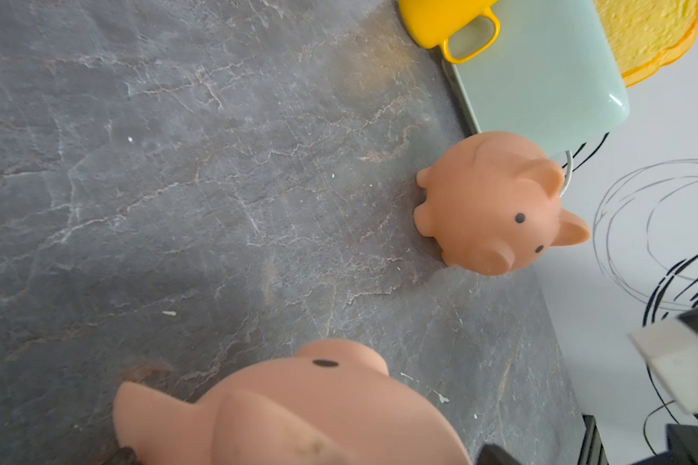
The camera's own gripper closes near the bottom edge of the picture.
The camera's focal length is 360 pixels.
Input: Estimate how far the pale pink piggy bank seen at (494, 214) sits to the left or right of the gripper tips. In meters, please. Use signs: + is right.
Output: +0.14
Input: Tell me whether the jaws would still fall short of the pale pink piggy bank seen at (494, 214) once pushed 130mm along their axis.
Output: Yes
